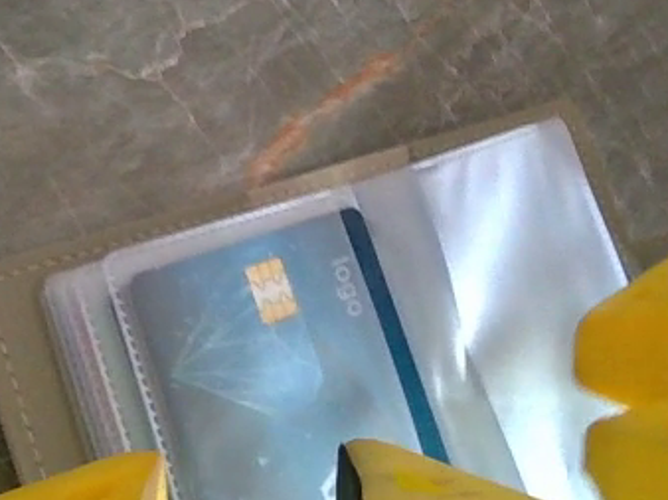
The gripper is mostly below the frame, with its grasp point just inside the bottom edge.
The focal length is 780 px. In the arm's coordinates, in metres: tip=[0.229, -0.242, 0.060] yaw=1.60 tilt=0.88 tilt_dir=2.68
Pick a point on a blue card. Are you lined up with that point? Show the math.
Blue card: at (281, 384)
Where the gripper would land, going straight down: (115, 469)
Error right in the image ≈ 0.024 m
Error up in the image ≈ 0.014 m
Image right, in the arm's axes = (cos(yaw), sin(yaw)) = (cos(1.60), sin(1.60)) = (-0.029, 1.000)
Image up, in the arm's axes = (-sin(yaw), cos(yaw)) = (-1.000, -0.029)
Move = error right * image right + error up * image up = 0.024 * (-0.029, 1.000) + 0.014 * (-1.000, -0.029) = (-0.015, 0.024) m
Goal = tip + move = (0.229, -0.242) + (-0.015, 0.024) = (0.214, -0.218) m
Length of the move = sqrt((-0.015)^2 + 0.024^2) = 0.028 m
Lined up (within 0.02 m)? 0.028 >= 0.02, so no
